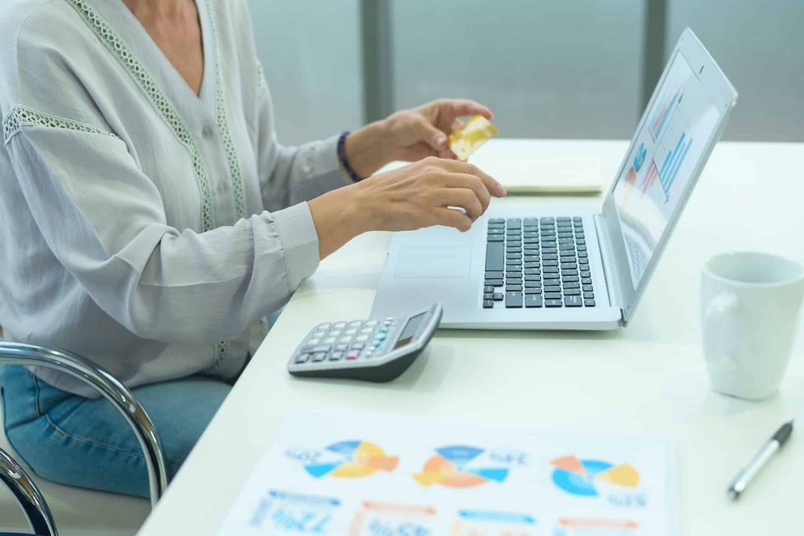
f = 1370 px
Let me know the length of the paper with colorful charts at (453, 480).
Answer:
Approx. 29.6 centimeters
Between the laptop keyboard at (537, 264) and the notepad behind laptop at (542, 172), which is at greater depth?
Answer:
The notepad behind laptop
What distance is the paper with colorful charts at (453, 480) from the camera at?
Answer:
Approx. 96.5 centimeters
